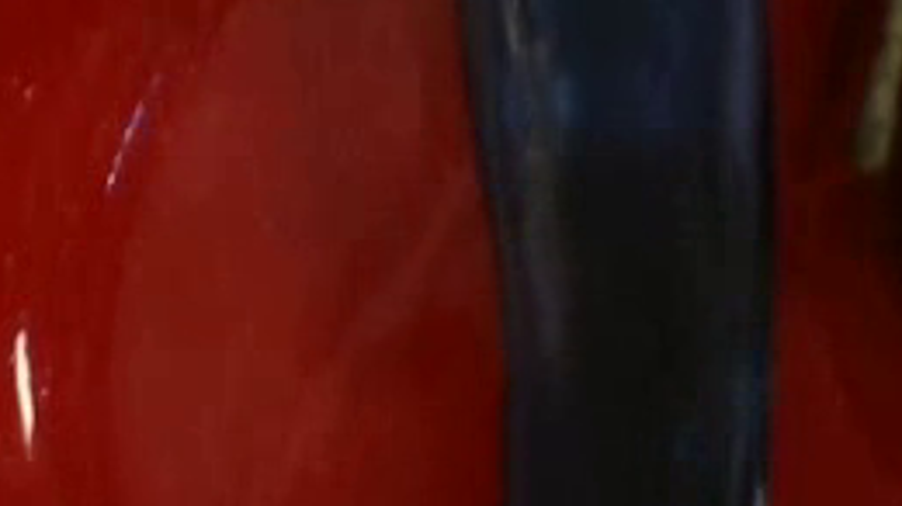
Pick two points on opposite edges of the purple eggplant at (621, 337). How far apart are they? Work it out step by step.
Actual size ≈ 3.1 cm
Endpoints: (506, 343), (769, 330)
Apparent size = sqrt((769 - 506)^2 + (343 - 330)^2) = 263 px
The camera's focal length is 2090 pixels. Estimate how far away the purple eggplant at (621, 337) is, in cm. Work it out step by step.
Distance from the camera = focal length * actual size / apparent size = 2090 * 3.1 / 263 = 24.6 cm
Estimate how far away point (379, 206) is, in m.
0.294
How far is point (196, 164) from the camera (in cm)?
30.1
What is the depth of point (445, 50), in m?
0.292
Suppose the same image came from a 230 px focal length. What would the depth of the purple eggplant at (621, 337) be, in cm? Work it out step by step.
Distance from the camera = focal length * actual size / apparent size = 230 * 3.1 / 263 = 2.7 cm
